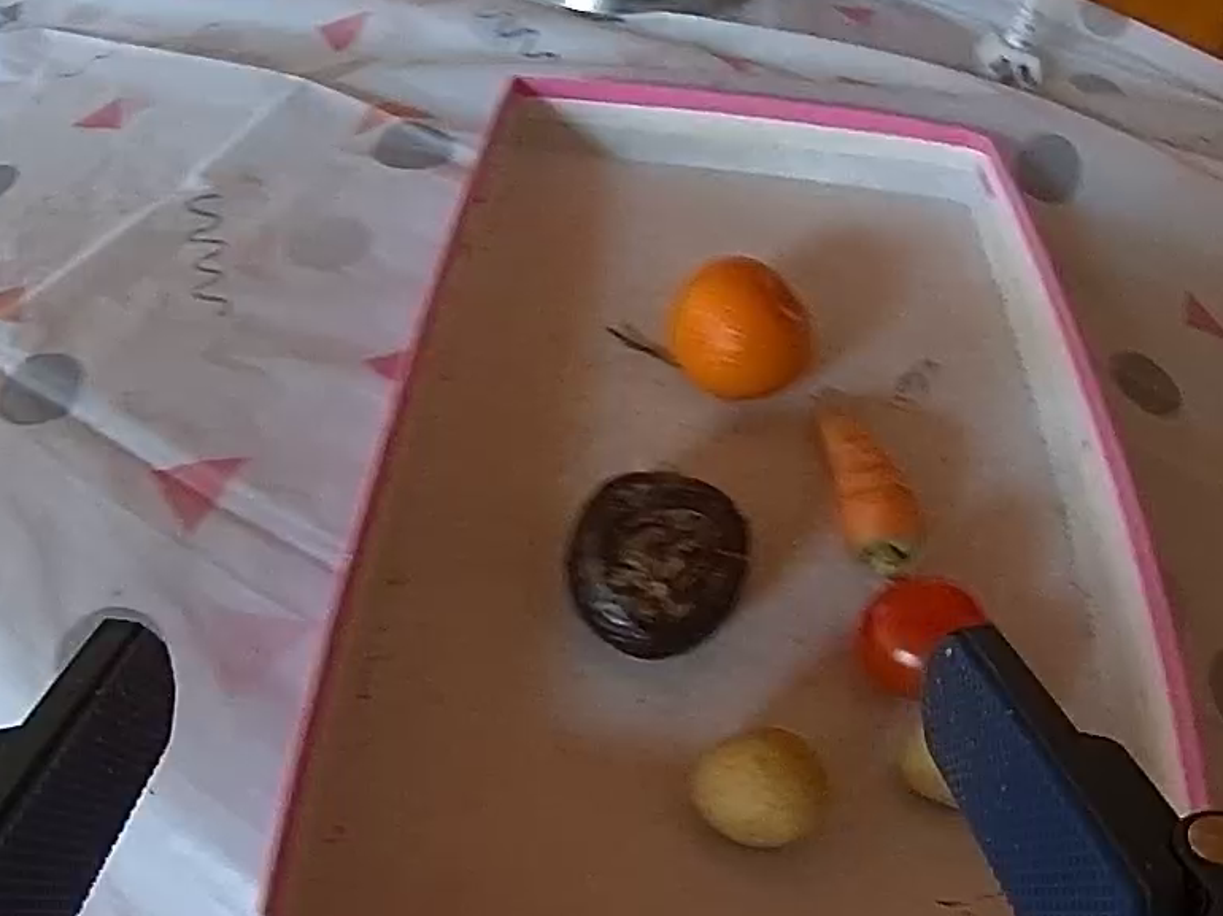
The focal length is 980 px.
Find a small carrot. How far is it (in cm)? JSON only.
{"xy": [874, 508], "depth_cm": 22.9}
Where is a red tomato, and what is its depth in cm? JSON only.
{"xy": [910, 616], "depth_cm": 20.2}
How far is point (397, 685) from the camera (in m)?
0.210
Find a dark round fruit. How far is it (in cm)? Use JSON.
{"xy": [653, 565], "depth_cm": 21.0}
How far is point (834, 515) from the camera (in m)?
0.249
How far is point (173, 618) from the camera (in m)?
0.221
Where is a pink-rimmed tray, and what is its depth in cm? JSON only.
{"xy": [486, 810], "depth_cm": 19.0}
